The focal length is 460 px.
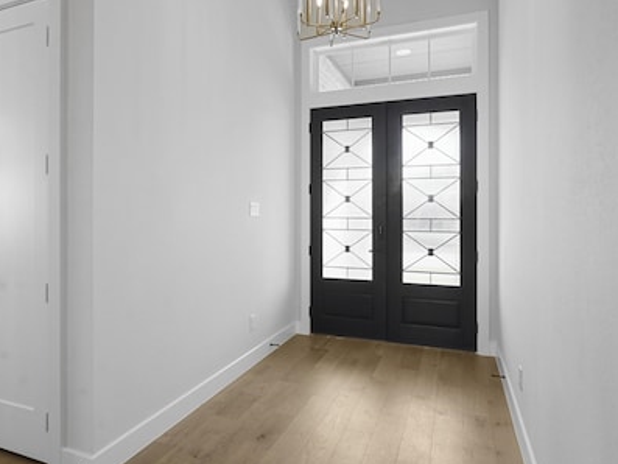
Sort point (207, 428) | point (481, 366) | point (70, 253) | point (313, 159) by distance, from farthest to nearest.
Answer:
point (313, 159) → point (481, 366) → point (207, 428) → point (70, 253)

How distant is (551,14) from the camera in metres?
1.82

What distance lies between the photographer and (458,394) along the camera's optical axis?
11.2 ft

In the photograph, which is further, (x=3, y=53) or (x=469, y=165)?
(x=469, y=165)

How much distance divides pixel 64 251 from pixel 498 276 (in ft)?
11.5

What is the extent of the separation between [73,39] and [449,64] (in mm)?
3511

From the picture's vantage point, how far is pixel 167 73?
2.64 metres

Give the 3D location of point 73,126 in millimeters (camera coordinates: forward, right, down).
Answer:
(2120, -1147, -512)

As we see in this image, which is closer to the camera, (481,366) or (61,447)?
(61,447)

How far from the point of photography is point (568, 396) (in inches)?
63.0

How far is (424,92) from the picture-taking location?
4373mm

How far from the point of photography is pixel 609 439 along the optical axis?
3.91ft

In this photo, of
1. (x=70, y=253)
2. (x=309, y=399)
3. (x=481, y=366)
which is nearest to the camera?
(x=70, y=253)

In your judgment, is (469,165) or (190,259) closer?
(190,259)

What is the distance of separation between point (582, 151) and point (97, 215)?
195 cm

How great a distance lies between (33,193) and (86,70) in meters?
0.71

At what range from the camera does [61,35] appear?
2.10 m

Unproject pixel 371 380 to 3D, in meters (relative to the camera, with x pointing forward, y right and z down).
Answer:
(3.62, 0.45, 1.11)

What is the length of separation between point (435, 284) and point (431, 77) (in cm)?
198

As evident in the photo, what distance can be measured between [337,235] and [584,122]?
344cm

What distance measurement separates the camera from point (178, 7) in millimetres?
2726

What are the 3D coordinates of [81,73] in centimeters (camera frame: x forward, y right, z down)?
(209, -110, -76)

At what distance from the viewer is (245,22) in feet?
11.9
